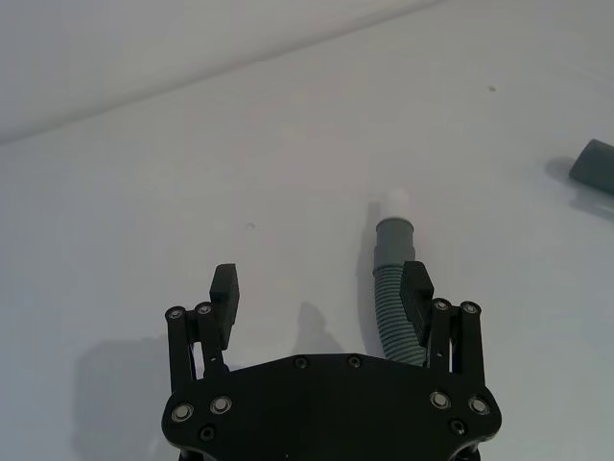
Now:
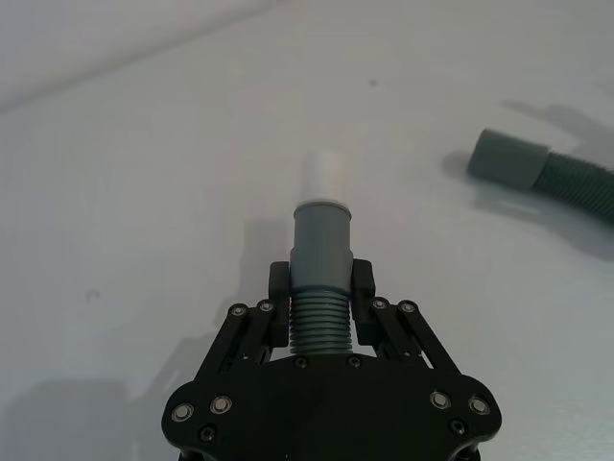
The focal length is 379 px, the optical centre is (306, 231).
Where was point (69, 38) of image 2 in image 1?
[247, 40]
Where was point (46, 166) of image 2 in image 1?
[231, 136]
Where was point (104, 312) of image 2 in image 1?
[272, 242]
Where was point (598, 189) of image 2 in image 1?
out of view
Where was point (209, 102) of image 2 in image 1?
[351, 98]
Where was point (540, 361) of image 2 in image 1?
[609, 333]
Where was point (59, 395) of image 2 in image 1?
[244, 290]
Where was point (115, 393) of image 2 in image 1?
[280, 295]
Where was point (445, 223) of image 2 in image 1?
[541, 216]
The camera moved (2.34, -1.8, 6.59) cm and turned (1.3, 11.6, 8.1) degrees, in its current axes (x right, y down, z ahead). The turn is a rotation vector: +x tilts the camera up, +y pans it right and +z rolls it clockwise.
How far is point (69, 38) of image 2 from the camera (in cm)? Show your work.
In image 1: (247, 40)
Lens distortion: small
With the camera's turn undone = (247, 40) rotated by (-1.3, -11.6, -8.1) degrees = (138, 56)
Shift in x = 138 − 69 = 69 px
Pixels from centre = 138 − 306 = -168 px
Depth = (focal length × move right − pixels from centre × move ahead) / shift = (379 × 2.34 − (-168) × 6.59) / 69 = (886.86 − (-1107.12)) / 69 = 1993.98 / 69 = 28.9 cm
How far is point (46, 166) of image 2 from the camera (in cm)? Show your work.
In image 1: (231, 136)
Lens distortion: small
With the camera's turn undone = (231, 136) rotated by (-1.3, -11.6, -8.1) degrees = (134, 157)
Shift in x = 134 − 46 = 88 px
Pixels from centre = 134 − 306 = -172 px
Depth = (focal length × move right − pixels from centre × move ahead) / shift = (379 × 2.34 − (-172) × 6.59) / 88 = (886.86 − (-1133.48)) / 88 = 2020.34 / 88 = 23.0 cm
